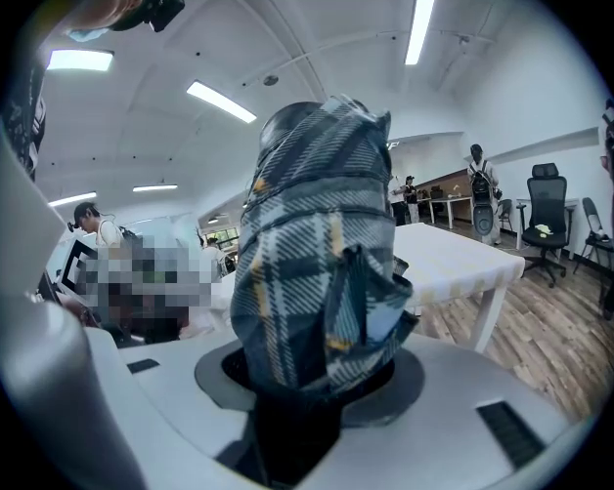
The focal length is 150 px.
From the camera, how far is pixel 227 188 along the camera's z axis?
3.221 m

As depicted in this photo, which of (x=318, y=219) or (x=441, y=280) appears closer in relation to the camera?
(x=318, y=219)

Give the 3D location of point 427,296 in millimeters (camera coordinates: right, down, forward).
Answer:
(281, 120, 278)

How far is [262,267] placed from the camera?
5.1 centimetres

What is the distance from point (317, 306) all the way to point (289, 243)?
0.078 feet

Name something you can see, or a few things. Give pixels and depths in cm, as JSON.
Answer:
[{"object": "folded umbrella", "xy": [320, 259], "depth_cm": 4.9}]

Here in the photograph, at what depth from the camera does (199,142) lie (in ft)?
7.660

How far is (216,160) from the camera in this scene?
117.43 inches

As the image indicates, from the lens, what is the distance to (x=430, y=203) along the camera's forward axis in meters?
2.937

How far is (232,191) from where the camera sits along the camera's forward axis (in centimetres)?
320.7

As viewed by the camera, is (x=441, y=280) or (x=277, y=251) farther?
(x=441, y=280)

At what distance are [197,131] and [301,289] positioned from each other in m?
3.620

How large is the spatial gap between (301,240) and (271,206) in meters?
0.018

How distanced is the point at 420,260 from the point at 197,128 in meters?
3.642

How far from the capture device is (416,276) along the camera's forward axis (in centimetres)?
32.6

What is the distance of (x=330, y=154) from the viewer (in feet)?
0.174

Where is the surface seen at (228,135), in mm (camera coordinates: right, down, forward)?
(-1638, -2287, 2458)

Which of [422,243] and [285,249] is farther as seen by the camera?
[422,243]
